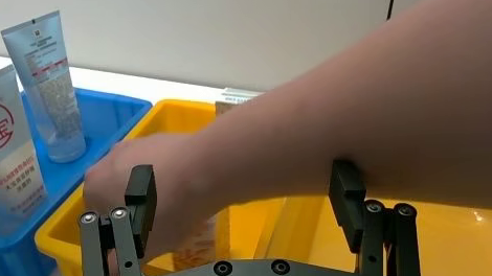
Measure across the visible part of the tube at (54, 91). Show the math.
True span: about 14.7 cm
Endpoints: (29, 21), (78, 156)
Span in the image = sqrt((78 - 29)^2 + (156 - 21)^2) = 144 px
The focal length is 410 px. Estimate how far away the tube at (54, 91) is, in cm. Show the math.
Distance = focal length * true span / span in the image = 410 * 14.7 / 144 = 41.9 cm
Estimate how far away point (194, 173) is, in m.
0.174
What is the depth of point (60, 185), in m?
0.425
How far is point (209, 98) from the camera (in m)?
0.566
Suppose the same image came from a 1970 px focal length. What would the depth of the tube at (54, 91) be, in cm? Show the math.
Distance = focal length * true span / span in the image = 1970 * 14.7 / 144 = 201.1 cm
